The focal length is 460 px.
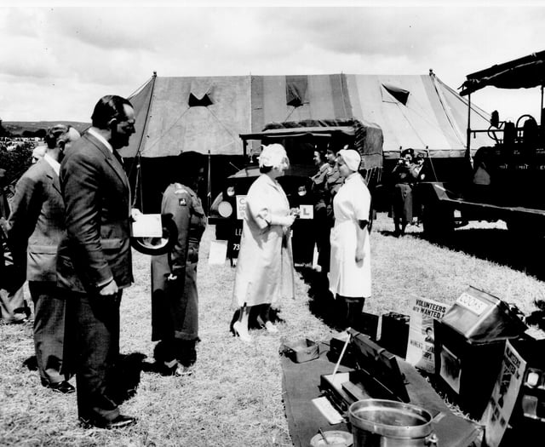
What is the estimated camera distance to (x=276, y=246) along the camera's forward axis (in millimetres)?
4961

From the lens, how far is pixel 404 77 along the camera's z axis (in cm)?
1836

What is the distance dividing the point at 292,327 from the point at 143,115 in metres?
13.0

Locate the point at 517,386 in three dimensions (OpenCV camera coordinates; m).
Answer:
(1.41, 0.94, 2.64)

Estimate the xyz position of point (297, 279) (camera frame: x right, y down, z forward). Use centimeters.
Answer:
(41, 92, 750)

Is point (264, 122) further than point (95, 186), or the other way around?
point (264, 122)

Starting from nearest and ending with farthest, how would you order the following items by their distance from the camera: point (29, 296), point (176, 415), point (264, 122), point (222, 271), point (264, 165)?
1. point (176, 415)
2. point (264, 165)
3. point (29, 296)
4. point (222, 271)
5. point (264, 122)

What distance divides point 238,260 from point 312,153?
514 cm

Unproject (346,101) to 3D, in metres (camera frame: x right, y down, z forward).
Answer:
(2.76, -4.56, 17.17)

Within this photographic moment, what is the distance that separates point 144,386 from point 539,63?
25.5ft

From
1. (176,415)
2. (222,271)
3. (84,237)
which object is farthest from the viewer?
(222,271)

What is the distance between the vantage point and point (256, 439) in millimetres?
3131

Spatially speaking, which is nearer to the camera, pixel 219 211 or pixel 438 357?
pixel 438 357

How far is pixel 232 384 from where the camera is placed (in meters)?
3.96

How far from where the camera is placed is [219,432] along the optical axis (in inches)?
127

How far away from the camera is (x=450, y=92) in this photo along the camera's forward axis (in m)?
18.6

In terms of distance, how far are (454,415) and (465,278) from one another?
4.52 metres

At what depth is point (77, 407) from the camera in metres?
3.24

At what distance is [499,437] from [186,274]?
8.34ft

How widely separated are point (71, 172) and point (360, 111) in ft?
50.7

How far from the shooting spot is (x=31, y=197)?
152 inches

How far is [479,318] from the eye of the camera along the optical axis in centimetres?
330

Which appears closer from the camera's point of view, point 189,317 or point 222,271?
point 189,317
